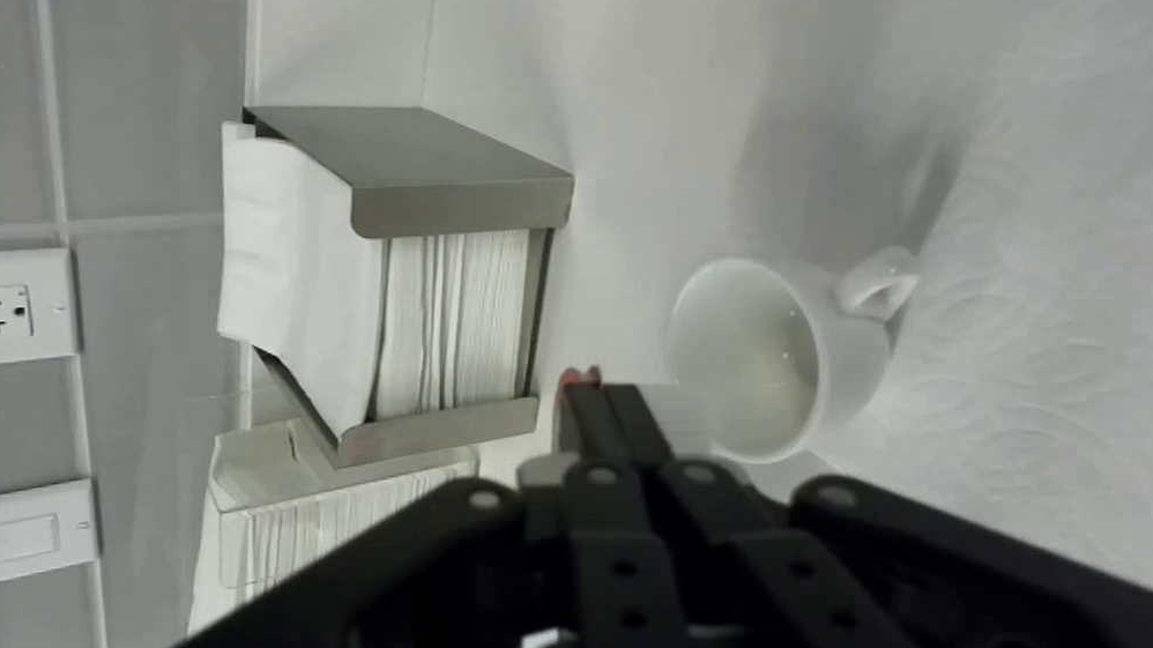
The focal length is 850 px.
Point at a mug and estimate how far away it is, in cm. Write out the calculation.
Pixel: (779, 340)
Opposite edges: (788, 260), (800, 449)
Apparent size = sqrt((800 - 788)^2 + (449 - 260)^2) = 189 px
Real size ≈ 5.3 cm
Distance = focal length * real size / apparent size = 850 * 5.3 / 189 = 23.8 cm
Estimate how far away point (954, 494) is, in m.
0.25
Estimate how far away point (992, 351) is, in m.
0.23
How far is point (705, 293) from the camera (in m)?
0.26
